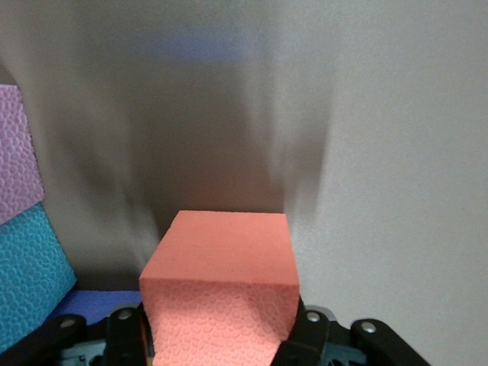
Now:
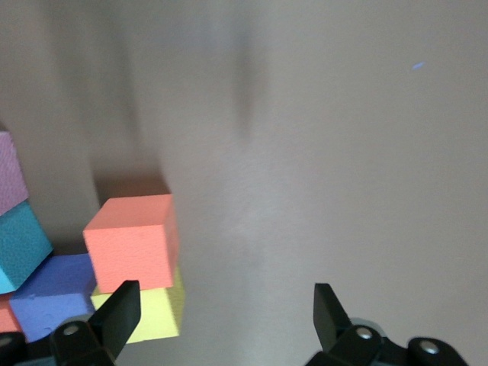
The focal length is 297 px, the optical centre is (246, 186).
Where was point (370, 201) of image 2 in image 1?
out of view
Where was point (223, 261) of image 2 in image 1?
hidden
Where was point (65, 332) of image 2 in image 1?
on the gripper
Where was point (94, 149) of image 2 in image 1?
[158, 124]
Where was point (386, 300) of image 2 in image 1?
out of view
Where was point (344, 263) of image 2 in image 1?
out of view
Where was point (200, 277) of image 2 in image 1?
hidden
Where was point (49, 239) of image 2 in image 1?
[72, 267]
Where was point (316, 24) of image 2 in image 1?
out of view
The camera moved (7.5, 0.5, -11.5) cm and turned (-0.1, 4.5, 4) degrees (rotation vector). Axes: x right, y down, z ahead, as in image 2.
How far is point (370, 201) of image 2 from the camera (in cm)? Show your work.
In image 1: out of view, so can't triangulate
Estimated depth ≈ 30.4 cm
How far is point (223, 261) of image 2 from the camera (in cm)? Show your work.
In image 1: hidden, so can't triangulate
Estimated depth ≈ 31.2 cm
